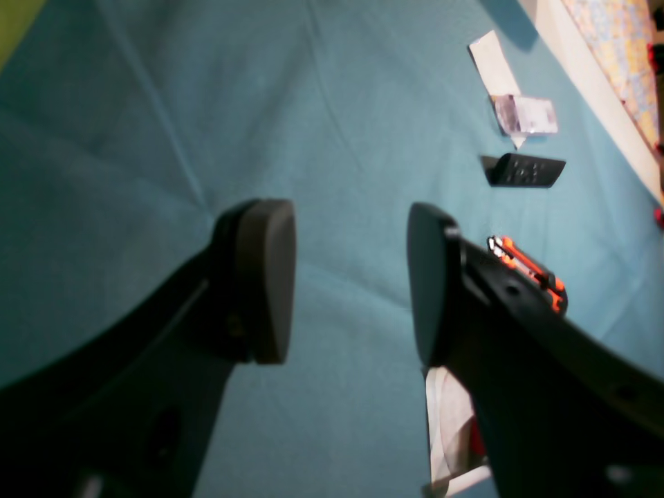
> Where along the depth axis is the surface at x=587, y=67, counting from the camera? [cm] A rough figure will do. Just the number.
65
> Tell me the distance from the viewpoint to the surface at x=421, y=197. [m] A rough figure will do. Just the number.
0.34
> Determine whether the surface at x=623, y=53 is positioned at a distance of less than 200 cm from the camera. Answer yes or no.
Yes.
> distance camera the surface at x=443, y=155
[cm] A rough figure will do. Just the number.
37
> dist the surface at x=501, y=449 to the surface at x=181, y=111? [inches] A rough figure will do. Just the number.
9
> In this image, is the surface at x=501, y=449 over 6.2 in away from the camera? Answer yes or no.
No.
